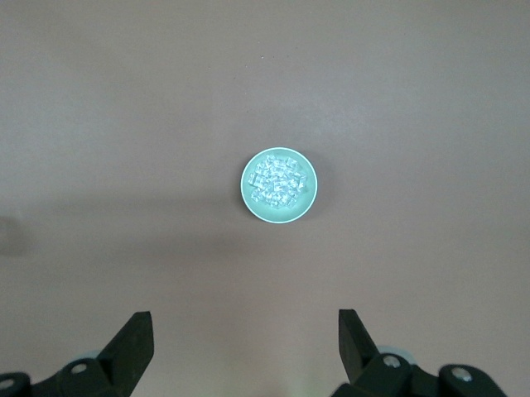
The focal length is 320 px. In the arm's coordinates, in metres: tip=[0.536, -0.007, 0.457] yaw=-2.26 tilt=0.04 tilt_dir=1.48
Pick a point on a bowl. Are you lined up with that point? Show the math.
Bowl: at (280, 217)
Where the gripper would land: (266, 199)
Gap right in the image ≈ 0.025 m
Gap up in the image ≈ -0.032 m
Image right, in the arm's axes = (cos(yaw), sin(yaw)) = (cos(-2.26), sin(-2.26)) = (-0.636, -0.772)
Image up, in the arm's axes = (-sin(yaw), cos(yaw)) = (0.772, -0.636)
Move = gap right · image right + gap up · image up = 0.025 · (-0.636, -0.772) + (-0.032) · (0.772, -0.636) = (-0.041, 0.001) m
New position = tip + move = (0.536, -0.007) + (-0.041, 0.001) = (0.495, -0.006) m
Length of the move = √((-0.041)² + 0.001²) = 0.041 m
Lined up (within 0.02 m)? 0.041 ≥ 0.02, so no
